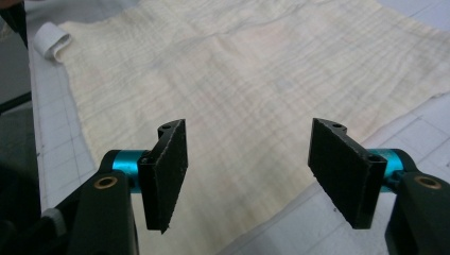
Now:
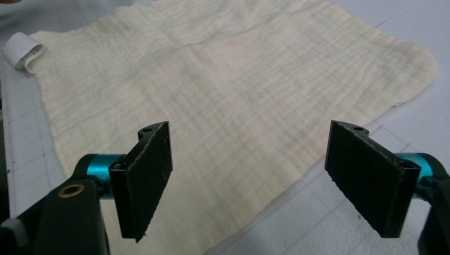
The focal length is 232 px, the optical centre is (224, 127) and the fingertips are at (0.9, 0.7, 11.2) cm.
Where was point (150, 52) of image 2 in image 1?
[174, 42]
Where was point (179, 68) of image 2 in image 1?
[205, 57]
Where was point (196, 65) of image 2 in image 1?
[222, 54]
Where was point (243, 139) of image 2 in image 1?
[273, 127]
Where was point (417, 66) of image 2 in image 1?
out of view
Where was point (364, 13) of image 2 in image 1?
[397, 3]
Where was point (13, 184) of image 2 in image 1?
[42, 167]
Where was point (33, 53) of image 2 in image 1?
[61, 43]
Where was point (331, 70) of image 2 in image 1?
[363, 60]
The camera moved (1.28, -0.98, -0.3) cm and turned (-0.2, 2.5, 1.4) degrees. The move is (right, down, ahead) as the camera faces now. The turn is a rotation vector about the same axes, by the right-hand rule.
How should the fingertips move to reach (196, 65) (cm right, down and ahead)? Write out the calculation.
In image 1: (222, 54)
Lens distortion: small
Corrected for the turn = (222, 54) rotated by (0.2, -2.5, -1.4) degrees = (210, 53)
Shift in x = 210 - 196 = 14 px
Pixels from centre = 210 - 224 = -14 px
Depth = (focal length × move right - pixels from centre × move ahead) / shift = (232 × 1.28 - (-14) × (-0.3)) / 14 = (296.96 - 4.2) / 14 = 292.76 / 14 = 20.9 cm
Right of the camera = (x - centre x) × depth / focal length = (196 - 224) × 20.9 / 232 = -2.5 cm
Down from the camera = (y - centre y) × depth / focal length = (65 - 127) × 20.9 / 232 = -5.6 cm
Offset = (right, down, depth) - fingertips = (-2.5, -5.6, 20.9) - (0.9, 0.7, 11.2) = (-3.4, -6.3, 9.7) cm
If I closed now, would that point be between the fingertips? no
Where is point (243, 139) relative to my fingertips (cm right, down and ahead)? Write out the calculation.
In image 1: (273, 127)
Lens distortion: small
Corrected for the turn = (273, 127) rotated by (0.2, -2.5, -1.4) degrees = (262, 125)
Shift in x = 262 - 243 = 19 px
Pixels from centre = 262 - 224 = 38 px
Depth = (focal length × move right - pixels from centre × move ahead) / shift = (232 × 1.28 - 38 × (-0.3)) / 19 = (296.96 - (-11.4)) / 19 = 308.36 / 19 = 16.2 cm
Right of the camera = (x - centre x) × depth / focal length = (243 - 224) × 16.2 / 232 = 1.3 cm
Down from the camera = (y - centre y) × depth / focal length = (139 - 127) × 16.2 / 232 = 0.8 cm
Offset = (right, down, depth) - fingertips = (1.3, 0.8, 16.2) - (0.9, 0.7, 11.2) = (0.4, 0.1, 5.0) cm
If I closed now, would that point be between the fingertips? no
